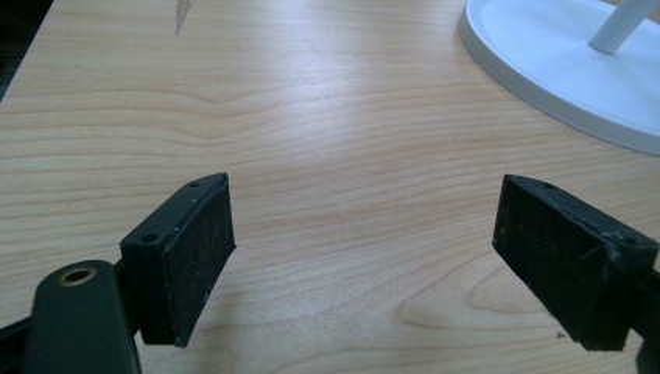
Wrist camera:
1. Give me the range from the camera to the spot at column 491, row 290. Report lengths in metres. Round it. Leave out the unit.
0.13
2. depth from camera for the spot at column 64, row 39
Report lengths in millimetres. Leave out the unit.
183
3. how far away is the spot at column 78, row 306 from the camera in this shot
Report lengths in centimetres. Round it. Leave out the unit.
5
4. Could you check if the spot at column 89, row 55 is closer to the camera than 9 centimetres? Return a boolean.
false
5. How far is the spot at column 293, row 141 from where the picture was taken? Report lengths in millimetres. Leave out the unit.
158
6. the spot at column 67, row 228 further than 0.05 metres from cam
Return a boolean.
true
